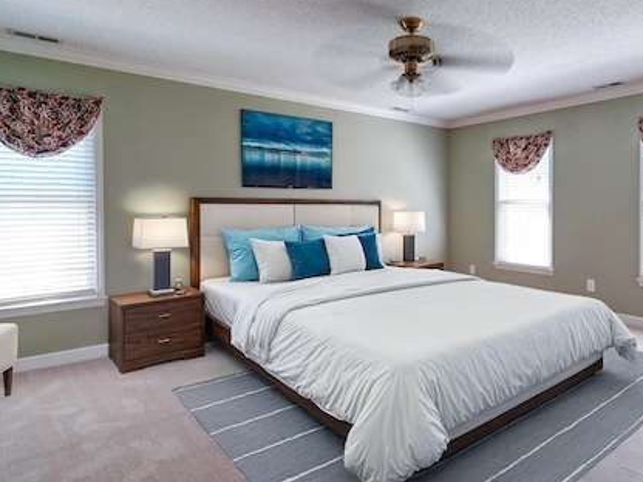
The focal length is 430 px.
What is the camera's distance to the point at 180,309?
12.4 feet

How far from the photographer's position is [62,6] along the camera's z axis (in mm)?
2758

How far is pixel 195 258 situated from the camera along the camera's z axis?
4218 millimetres

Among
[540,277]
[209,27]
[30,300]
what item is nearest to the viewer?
[209,27]

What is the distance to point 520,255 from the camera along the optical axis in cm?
567

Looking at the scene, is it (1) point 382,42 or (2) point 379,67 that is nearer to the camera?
(1) point 382,42

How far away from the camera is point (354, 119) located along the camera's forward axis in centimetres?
533

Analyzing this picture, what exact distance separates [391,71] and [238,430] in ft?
9.97

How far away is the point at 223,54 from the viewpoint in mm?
3601

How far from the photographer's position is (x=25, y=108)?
3.35 m

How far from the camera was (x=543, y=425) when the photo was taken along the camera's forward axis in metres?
2.66

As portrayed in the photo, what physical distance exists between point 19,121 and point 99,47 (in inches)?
33.3

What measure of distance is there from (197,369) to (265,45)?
8.71 ft

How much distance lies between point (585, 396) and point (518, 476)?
1.16m

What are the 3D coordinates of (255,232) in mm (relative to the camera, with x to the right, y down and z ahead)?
(-644, -98, 4315)

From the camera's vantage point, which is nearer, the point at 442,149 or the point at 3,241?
the point at 3,241

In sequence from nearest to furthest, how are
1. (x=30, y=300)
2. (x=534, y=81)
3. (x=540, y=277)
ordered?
(x=30, y=300)
(x=534, y=81)
(x=540, y=277)

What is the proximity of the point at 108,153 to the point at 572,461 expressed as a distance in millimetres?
3973

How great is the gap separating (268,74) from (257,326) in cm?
243

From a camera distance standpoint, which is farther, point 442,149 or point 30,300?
point 442,149

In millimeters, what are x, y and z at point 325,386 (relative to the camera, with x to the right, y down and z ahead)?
(24, 773, 2387)

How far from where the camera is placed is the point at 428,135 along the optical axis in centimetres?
616

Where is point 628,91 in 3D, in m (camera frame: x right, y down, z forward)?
(3.25, -1.59, 4.42)
